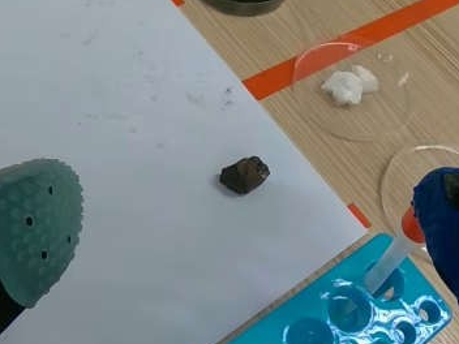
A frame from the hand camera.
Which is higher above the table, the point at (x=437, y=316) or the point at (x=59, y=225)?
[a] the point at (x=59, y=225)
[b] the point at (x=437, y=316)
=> [a] the point at (x=59, y=225)
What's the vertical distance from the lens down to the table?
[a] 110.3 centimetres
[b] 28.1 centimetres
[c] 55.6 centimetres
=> [b] 28.1 centimetres
